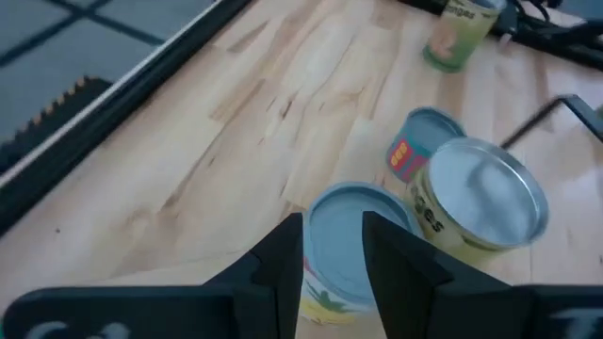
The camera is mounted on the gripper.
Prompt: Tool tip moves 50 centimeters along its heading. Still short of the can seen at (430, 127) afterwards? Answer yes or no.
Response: no

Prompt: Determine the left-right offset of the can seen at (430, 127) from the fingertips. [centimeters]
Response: 12.0 centimeters right, roughly.

